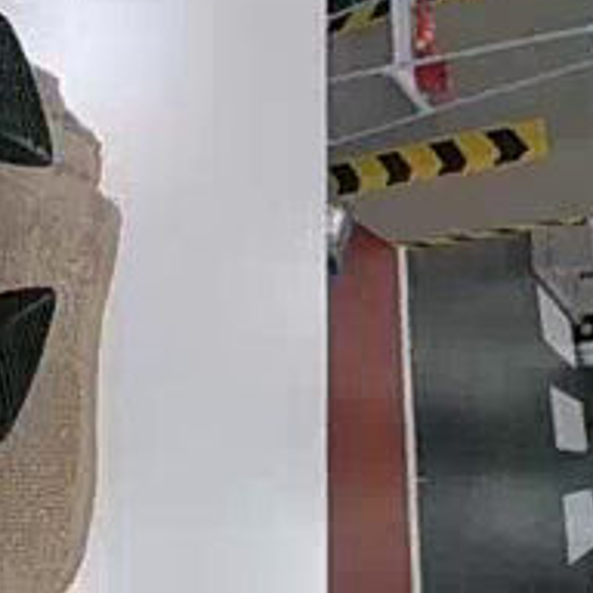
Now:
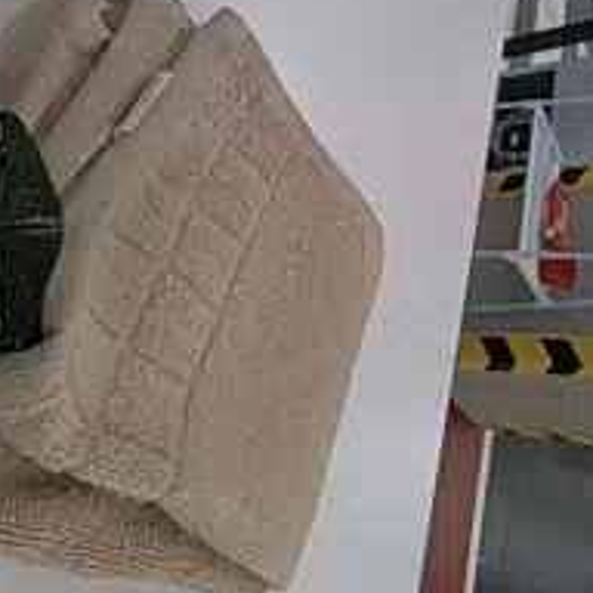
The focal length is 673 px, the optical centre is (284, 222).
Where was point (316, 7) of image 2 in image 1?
out of view
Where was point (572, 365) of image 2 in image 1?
[459, 162]
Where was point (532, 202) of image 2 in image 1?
[400, 19]
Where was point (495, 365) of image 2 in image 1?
[395, 179]
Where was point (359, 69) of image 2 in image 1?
out of view
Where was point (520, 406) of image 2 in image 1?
[422, 214]
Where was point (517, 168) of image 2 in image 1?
out of view
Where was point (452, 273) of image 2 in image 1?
out of view
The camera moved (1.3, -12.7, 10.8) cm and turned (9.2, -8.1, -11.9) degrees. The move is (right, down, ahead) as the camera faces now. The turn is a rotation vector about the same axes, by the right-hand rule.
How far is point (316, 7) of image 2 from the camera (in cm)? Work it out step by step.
Match in image 1: out of view, so can't triangulate
Depth by eye ≈ 39.8 cm
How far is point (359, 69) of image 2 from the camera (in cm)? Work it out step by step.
Match in image 1: out of view, so can't triangulate
Depth by eye ≈ 43.2 cm
